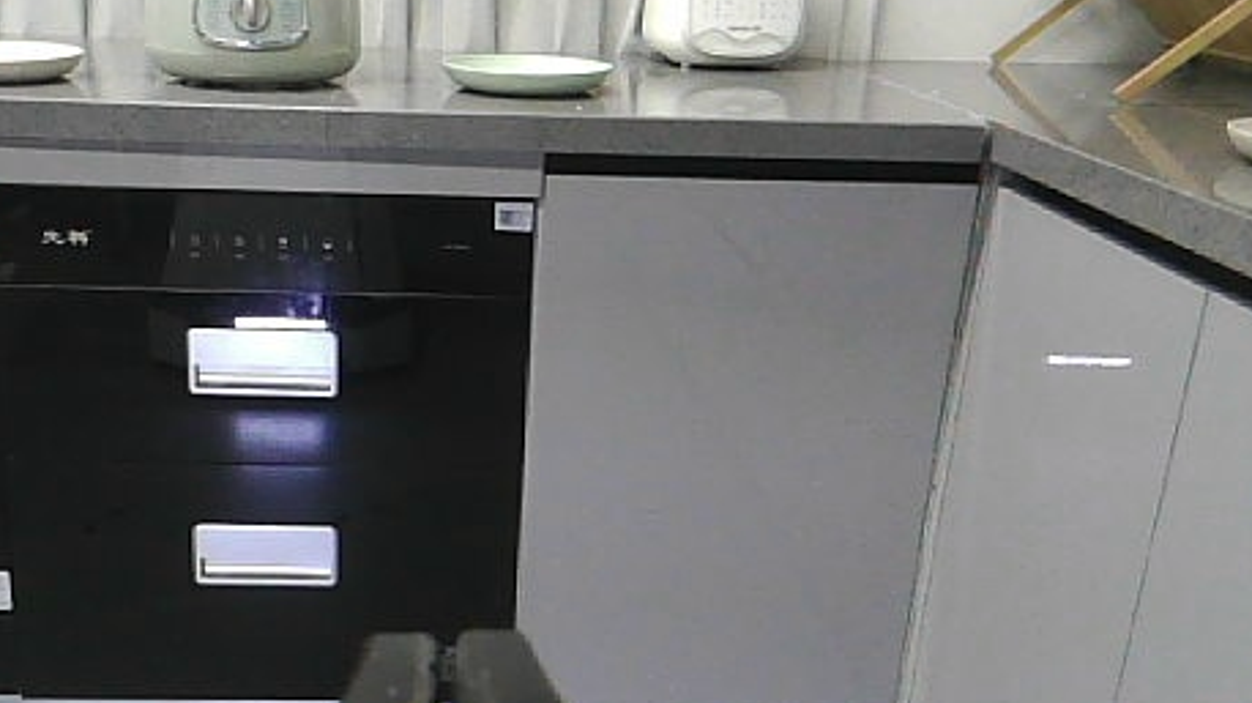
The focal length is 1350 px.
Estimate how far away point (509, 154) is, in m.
1.404
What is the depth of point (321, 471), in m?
1.532
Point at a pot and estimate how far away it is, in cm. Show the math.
Position in the image: (222, 20)
Opposite edges: (145, 19), (358, 23)
Span in pixels = √((358 - 145)² + (23 - 19)²) = 213 px
Physical span ≈ 23.2 cm
Depth = focal length · physical span / span in pixels = 1350 · 23.2 / 213 = 147.0 cm
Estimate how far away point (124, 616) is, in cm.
159.7
